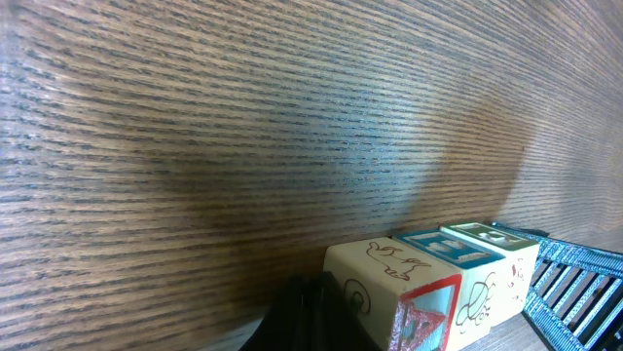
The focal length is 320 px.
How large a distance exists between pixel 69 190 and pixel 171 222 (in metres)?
0.021

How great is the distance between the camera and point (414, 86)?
4.36 inches

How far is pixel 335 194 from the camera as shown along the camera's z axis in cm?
10.1

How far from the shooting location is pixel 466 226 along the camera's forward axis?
14.2cm

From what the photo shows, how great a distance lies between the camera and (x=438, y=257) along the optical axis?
103mm

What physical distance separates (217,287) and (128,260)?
2.4 cm

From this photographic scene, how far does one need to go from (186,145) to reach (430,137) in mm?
90

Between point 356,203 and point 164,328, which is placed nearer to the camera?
point 164,328

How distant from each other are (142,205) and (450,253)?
95 millimetres

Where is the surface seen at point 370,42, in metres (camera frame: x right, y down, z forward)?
(0.018, -0.041, 0.096)

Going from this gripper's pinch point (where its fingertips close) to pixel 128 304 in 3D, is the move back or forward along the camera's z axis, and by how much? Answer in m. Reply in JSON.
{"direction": "back", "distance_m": 0.023}

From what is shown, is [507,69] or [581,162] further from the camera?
[581,162]

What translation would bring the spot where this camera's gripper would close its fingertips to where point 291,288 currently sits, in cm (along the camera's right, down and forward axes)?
(-0.4, -0.5, -1.6)

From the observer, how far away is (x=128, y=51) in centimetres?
6.3

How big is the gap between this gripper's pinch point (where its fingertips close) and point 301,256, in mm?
9

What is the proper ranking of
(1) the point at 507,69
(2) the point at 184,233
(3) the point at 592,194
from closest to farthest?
(2) the point at 184,233 → (1) the point at 507,69 → (3) the point at 592,194

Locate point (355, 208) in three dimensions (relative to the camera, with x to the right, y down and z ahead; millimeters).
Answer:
(15, 11, 107)

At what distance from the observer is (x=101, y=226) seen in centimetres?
6.6

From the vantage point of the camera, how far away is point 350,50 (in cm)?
9.3

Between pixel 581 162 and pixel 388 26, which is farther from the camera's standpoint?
pixel 581 162

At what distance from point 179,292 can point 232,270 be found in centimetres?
1.4

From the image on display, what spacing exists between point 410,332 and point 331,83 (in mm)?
72

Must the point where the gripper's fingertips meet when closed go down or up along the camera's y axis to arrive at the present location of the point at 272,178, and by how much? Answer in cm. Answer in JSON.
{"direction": "up", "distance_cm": 3.3}

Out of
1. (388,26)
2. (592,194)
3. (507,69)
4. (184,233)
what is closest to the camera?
(184,233)

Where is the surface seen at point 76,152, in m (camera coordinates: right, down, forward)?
(-0.046, -0.005, 0.061)

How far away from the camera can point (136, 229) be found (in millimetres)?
70

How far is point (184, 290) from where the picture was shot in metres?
0.079
